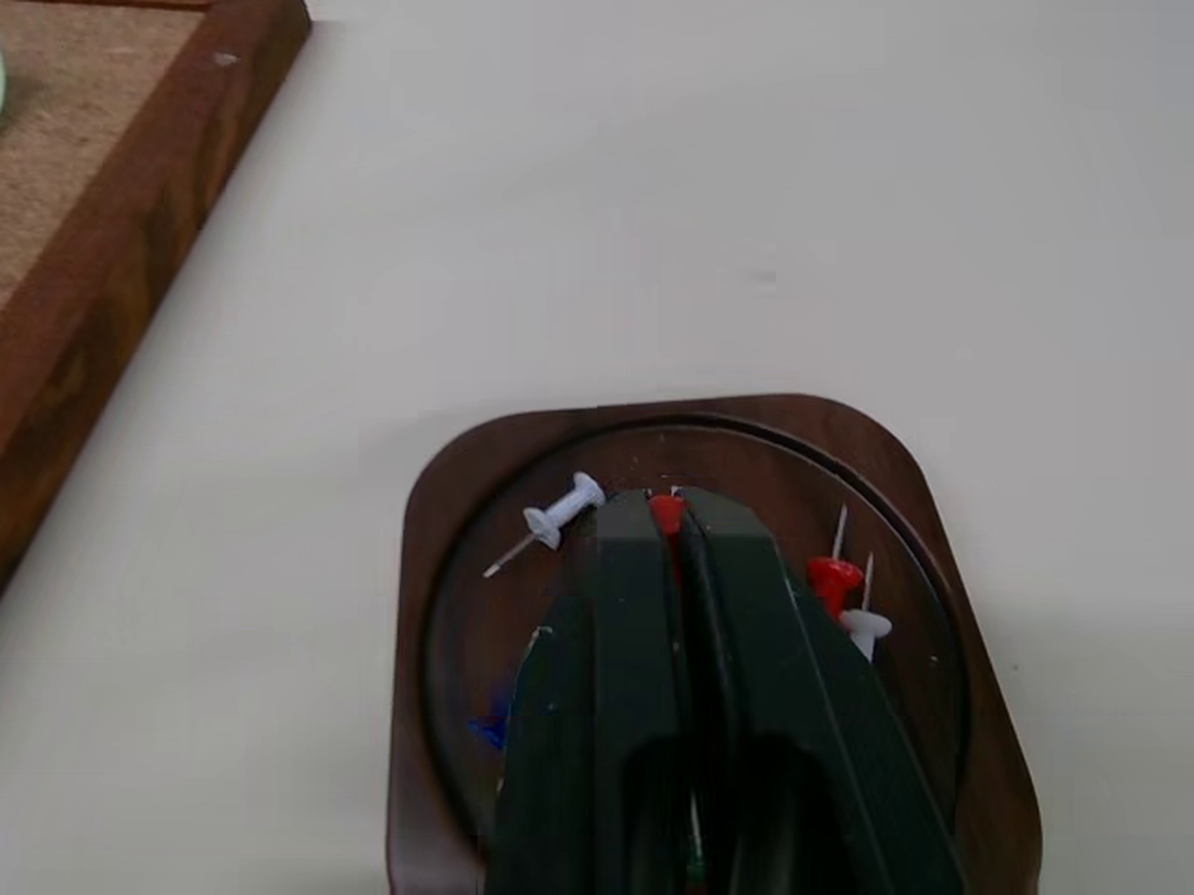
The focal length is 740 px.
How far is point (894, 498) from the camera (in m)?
0.127
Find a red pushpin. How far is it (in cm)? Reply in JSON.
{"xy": [834, 577], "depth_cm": 11.6}
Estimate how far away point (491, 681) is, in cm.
11.3
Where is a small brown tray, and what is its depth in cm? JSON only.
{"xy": [790, 455], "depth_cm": 13.2}
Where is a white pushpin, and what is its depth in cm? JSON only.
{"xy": [545, 523], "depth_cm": 12.4}
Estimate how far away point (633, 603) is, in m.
0.068
